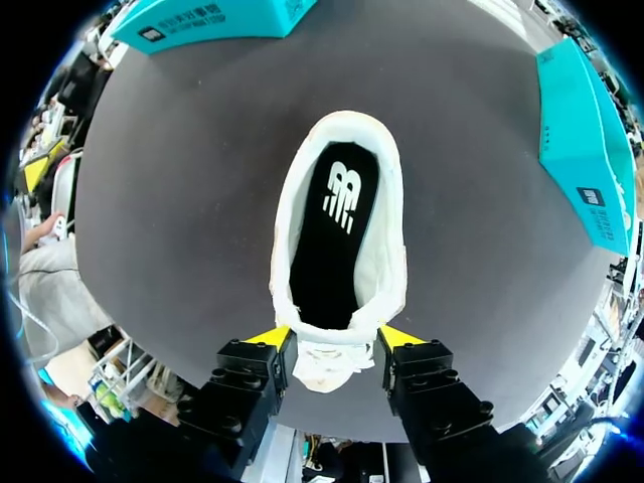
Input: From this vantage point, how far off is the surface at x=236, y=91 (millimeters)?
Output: approx. 192mm
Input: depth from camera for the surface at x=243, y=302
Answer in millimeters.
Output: approx. 253mm
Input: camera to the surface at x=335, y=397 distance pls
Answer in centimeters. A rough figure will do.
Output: approx. 29cm
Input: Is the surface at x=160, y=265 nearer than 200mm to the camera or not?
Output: no
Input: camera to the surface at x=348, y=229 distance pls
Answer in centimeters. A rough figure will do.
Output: approx. 19cm
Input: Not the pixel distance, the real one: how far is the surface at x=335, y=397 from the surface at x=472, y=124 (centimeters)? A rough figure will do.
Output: approx. 45cm
